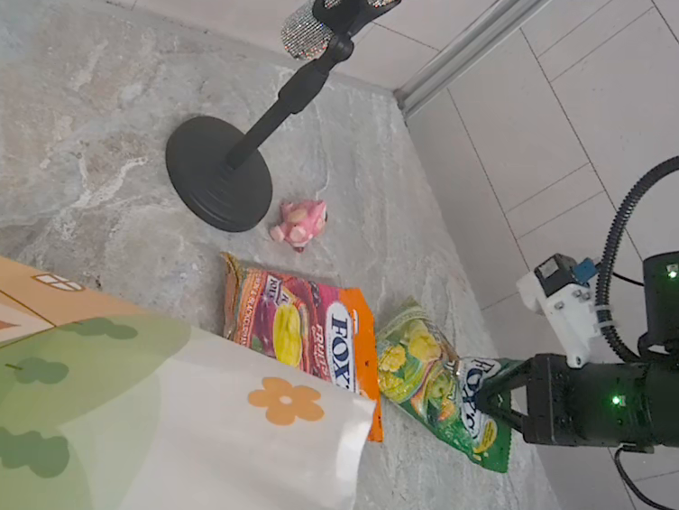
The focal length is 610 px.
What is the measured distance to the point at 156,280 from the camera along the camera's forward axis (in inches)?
18.57

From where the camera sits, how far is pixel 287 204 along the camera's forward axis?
0.61 metres

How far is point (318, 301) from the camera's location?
54.2 cm

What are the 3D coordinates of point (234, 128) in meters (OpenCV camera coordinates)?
(-0.111, -0.118, 0.600)

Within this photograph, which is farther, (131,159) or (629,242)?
(629,242)

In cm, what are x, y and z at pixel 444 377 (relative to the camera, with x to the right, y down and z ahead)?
(9.7, 11.5, 62.1)

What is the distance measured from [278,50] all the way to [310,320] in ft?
1.25

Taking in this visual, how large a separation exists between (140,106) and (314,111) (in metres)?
0.25

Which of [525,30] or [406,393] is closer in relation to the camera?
[406,393]

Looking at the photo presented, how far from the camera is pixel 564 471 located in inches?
31.53

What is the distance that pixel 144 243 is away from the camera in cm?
48.0

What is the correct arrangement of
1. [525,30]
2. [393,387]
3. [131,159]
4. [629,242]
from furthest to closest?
[525,30] > [629,242] > [393,387] > [131,159]

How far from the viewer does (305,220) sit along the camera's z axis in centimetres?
58.9

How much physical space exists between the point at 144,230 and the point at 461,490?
0.39 meters

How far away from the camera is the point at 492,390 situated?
0.58 metres

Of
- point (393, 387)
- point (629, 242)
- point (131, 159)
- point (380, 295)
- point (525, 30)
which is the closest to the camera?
point (131, 159)

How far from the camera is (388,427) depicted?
0.59 meters

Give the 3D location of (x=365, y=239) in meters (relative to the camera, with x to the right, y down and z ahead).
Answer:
(0.023, -0.015, 0.696)

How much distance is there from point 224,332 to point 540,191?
51.3 centimetres

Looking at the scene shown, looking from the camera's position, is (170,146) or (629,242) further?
(629,242)

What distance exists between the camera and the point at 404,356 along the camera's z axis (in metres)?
0.60

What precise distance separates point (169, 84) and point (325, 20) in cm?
18.9

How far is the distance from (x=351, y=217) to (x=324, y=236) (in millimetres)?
59
